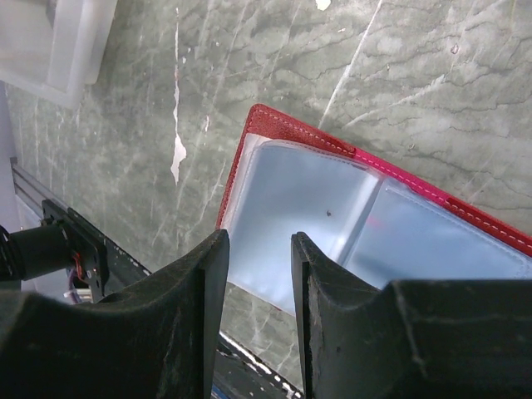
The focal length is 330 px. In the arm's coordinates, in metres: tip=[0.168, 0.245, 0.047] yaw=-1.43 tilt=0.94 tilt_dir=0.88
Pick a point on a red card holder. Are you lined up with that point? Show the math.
Red card holder: pixel (267, 122)
Spot straight below the gripper: (292, 223)
Offset right in the image ~ -0.019 m
Offset up in the image ~ 0.049 m
Image right, in the arm's axes = (cos(yaw), sin(yaw)) = (cos(-1.43), sin(-1.43)) = (0.140, -0.990)
Image up, in the arm's axes = (-sin(yaw), cos(yaw)) = (0.990, 0.140)
Move = offset right * image right + offset up * image up = -0.019 * (0.140, -0.990) + 0.049 * (0.990, 0.140) = (0.046, 0.026) m
New position = tip + move = (0.168, 0.245) + (0.046, 0.026) = (0.214, 0.271) m
Distance to move = sqrt(0.046**2 + 0.026**2) = 0.053 m
Lined up (within 0.02 m)? 0.053 >= 0.02, so no
